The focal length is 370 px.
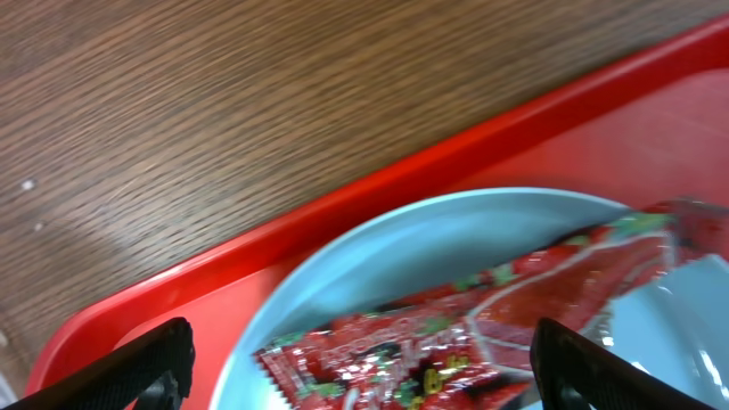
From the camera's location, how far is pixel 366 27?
128 mm

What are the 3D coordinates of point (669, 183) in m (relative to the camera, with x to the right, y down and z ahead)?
(0.106, -0.008, 0.127)

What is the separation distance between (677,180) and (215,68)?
0.166 metres

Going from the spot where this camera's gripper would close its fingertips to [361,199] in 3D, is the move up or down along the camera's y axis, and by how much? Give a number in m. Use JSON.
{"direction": "up", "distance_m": 0.036}

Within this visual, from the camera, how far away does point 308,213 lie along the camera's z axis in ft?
0.374

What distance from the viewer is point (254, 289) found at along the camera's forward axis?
13.2 centimetres

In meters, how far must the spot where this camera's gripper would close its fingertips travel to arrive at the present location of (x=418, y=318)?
0.030

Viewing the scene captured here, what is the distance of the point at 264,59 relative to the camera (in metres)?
0.129

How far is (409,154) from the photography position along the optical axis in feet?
0.428

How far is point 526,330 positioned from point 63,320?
0.543 ft

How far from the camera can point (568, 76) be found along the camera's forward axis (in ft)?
0.417

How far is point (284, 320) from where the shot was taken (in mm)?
121

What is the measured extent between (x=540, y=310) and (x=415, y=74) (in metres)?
0.087

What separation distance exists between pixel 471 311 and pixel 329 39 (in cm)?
10.3

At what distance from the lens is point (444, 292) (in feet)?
0.396

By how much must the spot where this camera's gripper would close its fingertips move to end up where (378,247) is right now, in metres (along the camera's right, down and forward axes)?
(0.005, -0.021, 0.023)

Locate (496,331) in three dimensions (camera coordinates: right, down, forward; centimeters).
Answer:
(4.1, 3.9, 11.5)

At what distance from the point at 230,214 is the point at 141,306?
0.042 meters

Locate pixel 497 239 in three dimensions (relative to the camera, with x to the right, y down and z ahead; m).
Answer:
(0.044, 0.011, 0.122)

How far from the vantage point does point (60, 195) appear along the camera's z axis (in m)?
0.135

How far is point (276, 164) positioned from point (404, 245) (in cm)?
5.4

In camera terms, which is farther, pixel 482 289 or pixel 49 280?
pixel 49 280

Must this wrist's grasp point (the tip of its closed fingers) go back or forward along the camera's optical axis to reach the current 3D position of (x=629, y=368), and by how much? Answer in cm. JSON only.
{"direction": "back", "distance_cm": 2.9}
